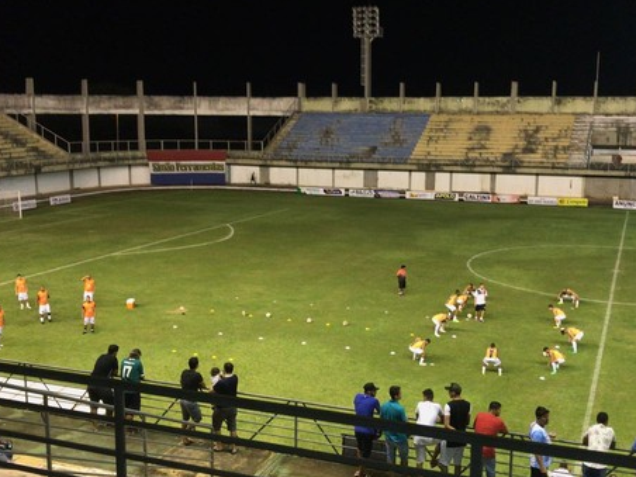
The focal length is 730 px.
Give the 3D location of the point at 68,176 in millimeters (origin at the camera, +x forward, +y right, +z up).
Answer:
(69547, -23545, 5844)

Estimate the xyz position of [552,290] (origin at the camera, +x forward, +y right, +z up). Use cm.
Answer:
(3185, 1036, -230)

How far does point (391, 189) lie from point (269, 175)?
1383 centimetres

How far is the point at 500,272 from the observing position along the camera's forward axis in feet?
117

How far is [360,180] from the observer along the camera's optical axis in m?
72.6

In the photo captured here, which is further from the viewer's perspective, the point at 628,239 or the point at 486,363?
the point at 628,239

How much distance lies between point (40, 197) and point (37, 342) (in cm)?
4287

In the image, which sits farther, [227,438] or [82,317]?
[82,317]

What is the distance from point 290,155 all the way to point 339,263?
4072 centimetres

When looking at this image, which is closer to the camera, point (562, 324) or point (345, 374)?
point (345, 374)

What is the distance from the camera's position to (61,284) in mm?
33397

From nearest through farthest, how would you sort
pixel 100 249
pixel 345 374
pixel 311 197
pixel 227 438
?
pixel 227 438, pixel 345 374, pixel 100 249, pixel 311 197

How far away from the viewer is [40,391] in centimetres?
871

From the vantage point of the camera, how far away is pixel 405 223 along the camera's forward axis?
52185 millimetres

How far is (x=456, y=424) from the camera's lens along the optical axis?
13251 millimetres

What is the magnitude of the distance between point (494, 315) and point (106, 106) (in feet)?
199

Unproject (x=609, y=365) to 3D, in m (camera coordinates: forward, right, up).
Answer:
(22.16, 9.00, -3.91)

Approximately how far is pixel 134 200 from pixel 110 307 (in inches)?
1481

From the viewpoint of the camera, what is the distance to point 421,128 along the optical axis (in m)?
77.0

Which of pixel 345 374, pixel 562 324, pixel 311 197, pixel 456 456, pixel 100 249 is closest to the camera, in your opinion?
pixel 456 456

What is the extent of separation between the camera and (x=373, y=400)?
13.8 metres

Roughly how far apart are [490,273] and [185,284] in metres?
14.6

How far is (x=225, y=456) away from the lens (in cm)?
1300
